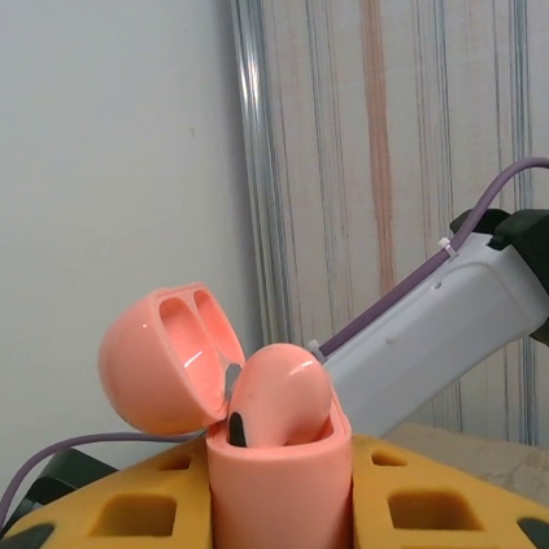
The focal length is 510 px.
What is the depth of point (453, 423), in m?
0.87
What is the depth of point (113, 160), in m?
0.82
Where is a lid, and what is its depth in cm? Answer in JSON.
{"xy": [168, 353], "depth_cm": 7.3}
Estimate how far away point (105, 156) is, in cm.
81.1
